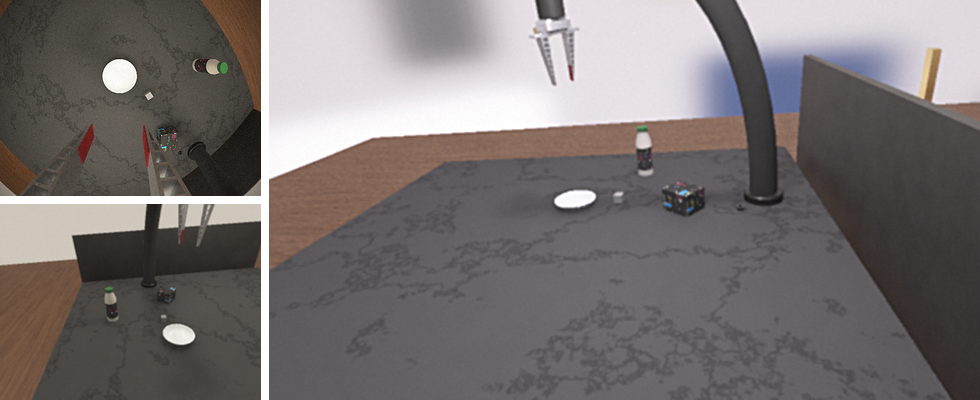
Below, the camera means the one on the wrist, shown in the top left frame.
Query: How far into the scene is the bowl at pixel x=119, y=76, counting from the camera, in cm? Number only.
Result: 39
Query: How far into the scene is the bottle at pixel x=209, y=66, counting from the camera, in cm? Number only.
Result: 30
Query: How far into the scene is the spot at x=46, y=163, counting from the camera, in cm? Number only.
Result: 48
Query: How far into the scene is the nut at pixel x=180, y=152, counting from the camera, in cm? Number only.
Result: 49
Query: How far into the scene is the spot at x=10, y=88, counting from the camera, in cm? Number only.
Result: 37
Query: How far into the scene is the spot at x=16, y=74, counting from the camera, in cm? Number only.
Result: 36
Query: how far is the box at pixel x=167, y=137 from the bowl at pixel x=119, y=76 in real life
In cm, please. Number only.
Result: 25
